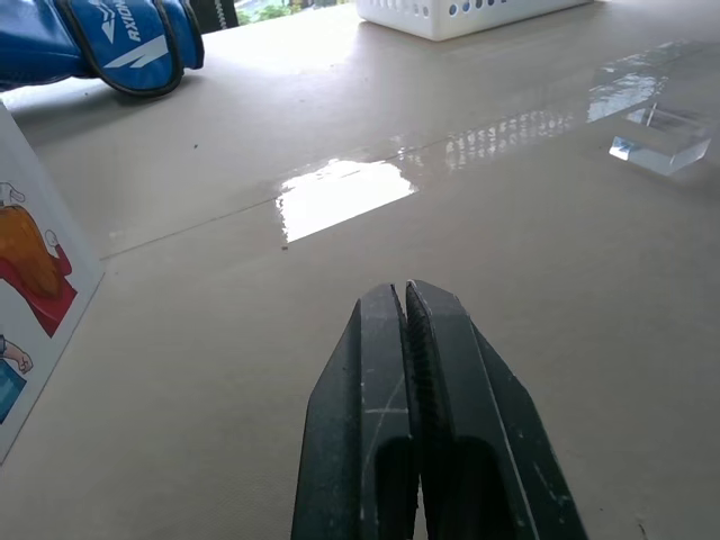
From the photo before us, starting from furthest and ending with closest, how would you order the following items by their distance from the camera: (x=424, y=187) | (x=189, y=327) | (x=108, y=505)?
(x=424, y=187), (x=189, y=327), (x=108, y=505)

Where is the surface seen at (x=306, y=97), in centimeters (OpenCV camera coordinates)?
(-4.2, -13.6, 34.5)

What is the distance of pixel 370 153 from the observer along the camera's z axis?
26.2cm

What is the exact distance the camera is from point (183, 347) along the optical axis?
164 millimetres

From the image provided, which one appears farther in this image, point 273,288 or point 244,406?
point 273,288

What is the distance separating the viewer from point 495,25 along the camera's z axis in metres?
0.432

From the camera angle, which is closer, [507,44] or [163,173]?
[163,173]

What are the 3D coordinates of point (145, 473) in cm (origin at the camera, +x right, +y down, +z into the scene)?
(-6.1, 5.8, 12.5)

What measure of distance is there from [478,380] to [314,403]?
0.081ft

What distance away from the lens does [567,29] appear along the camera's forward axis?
1.359 ft

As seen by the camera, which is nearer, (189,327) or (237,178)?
(189,327)

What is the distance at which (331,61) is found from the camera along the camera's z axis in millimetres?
407

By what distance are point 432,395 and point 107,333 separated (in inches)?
6.14

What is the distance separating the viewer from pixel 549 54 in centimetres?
36.4

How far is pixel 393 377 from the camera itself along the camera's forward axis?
0.067 metres

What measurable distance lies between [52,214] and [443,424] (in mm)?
180

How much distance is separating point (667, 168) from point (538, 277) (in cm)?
10.8

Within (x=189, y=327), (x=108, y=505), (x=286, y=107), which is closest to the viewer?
(x=108, y=505)

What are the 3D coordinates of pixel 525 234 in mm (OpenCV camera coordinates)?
(70, -16, 187)

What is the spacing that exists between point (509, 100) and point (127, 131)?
11.06 inches

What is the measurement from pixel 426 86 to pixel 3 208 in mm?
284

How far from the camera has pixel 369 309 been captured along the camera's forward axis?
8.4 centimetres

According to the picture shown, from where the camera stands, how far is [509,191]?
8.42 inches
